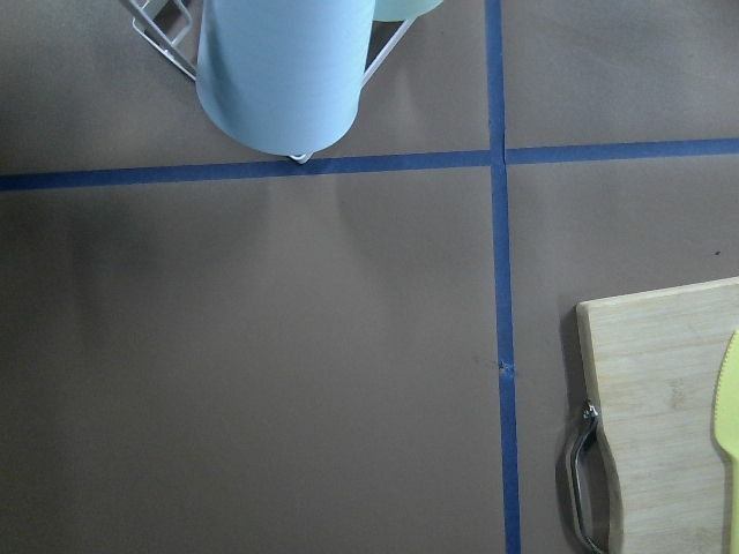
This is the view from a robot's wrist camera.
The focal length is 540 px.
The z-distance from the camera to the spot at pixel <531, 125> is 13.2 in.
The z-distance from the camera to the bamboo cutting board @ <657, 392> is 12.8 in.
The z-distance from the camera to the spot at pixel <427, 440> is 13.5 in.
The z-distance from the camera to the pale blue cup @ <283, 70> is 8.0 in.
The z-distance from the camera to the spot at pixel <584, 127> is 13.2 in.
